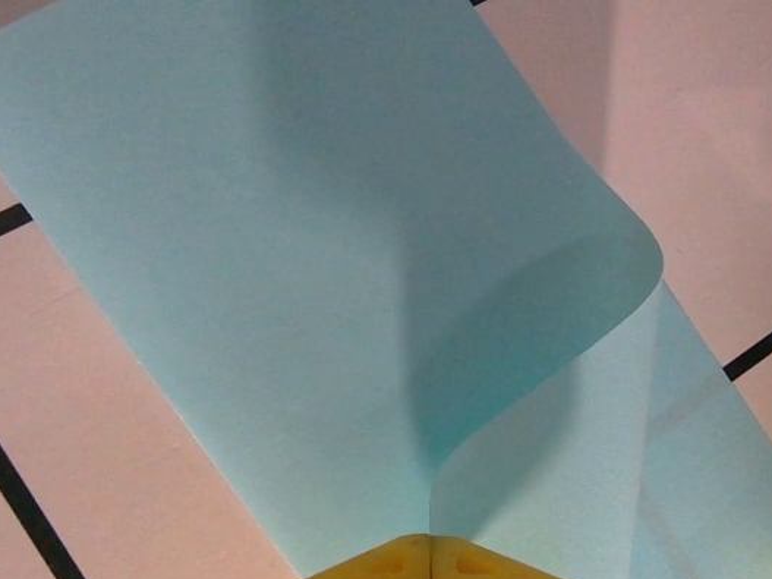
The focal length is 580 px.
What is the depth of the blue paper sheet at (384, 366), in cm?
12.2
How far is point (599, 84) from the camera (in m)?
0.131
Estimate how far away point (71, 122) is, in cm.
10.9
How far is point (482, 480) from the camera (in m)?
0.117
